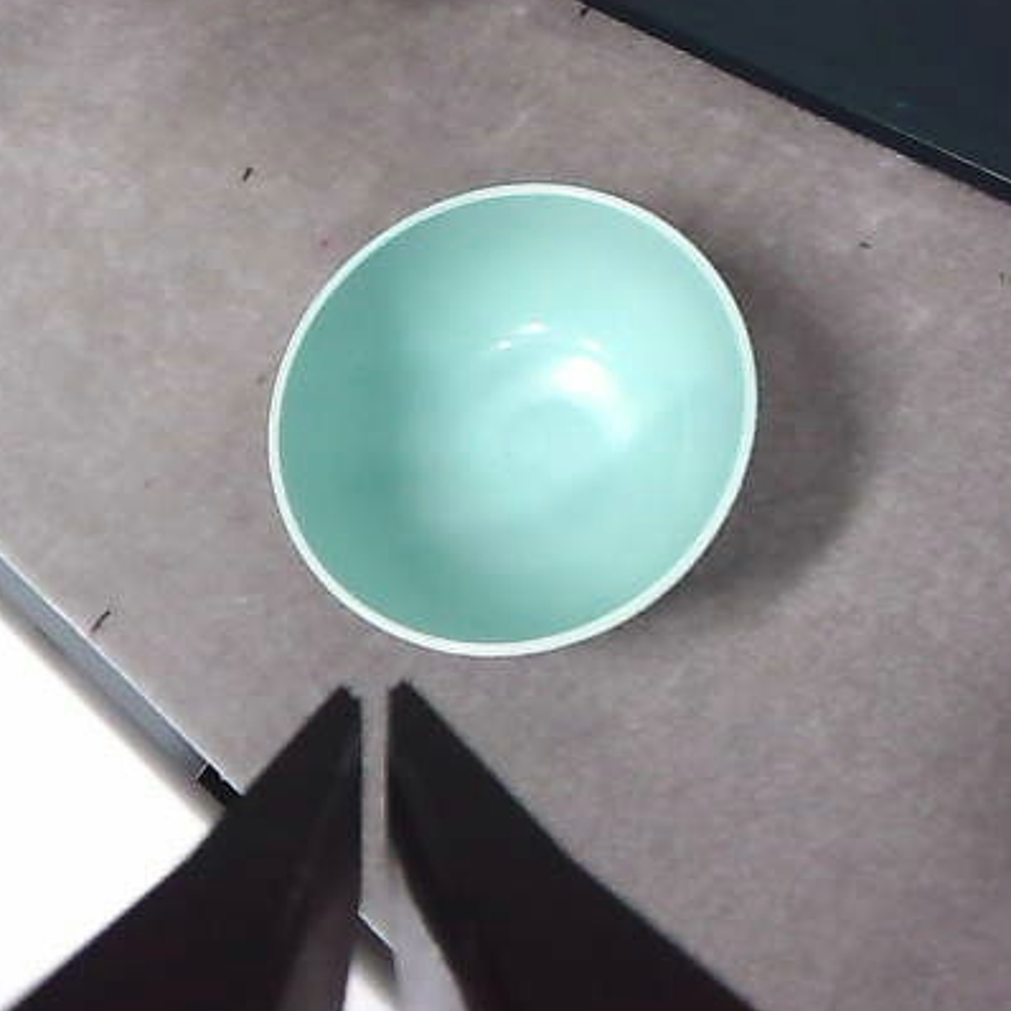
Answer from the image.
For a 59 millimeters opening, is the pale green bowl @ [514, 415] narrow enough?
no
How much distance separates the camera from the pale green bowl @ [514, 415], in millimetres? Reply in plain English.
Depth: 330 millimeters.
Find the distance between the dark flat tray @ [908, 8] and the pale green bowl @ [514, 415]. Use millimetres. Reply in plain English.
The distance is about 159 millimeters.
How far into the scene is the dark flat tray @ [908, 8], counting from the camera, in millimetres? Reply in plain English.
Approximately 325 millimeters.
